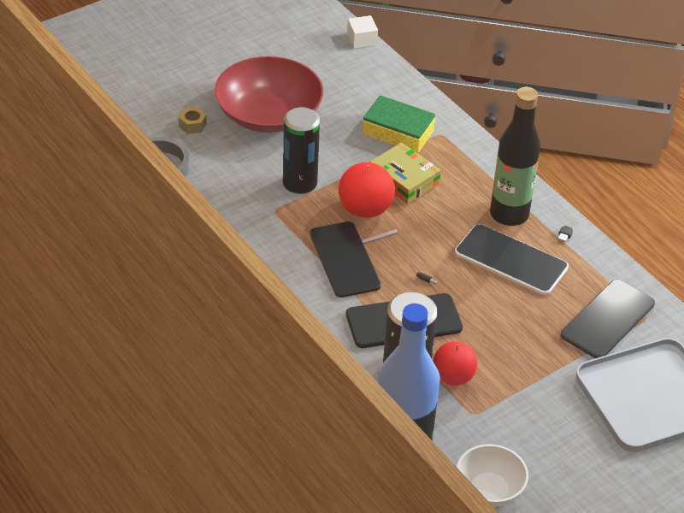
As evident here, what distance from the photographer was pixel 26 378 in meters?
2.680

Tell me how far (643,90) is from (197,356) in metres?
1.698

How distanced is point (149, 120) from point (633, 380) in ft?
2.883

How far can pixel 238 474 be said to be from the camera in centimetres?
203.1

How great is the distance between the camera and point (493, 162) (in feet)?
8.602

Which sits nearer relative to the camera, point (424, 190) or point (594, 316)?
point (594, 316)

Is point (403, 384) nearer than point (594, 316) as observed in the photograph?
Yes

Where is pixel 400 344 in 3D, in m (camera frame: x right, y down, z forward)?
(0.070, 0.105, 2.005)

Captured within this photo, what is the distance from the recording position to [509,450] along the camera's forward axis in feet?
7.131

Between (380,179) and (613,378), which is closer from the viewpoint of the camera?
(613,378)

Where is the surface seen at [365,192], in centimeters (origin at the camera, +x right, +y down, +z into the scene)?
(3.5, -9.4, 246.7)

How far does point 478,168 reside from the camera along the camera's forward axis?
2.610 m

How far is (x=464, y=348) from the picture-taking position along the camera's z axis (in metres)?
2.269

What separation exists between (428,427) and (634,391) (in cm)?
36.1

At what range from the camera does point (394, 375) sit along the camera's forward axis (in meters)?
2.024

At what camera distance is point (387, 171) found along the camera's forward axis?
8.219ft

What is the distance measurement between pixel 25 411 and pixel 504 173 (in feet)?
2.974
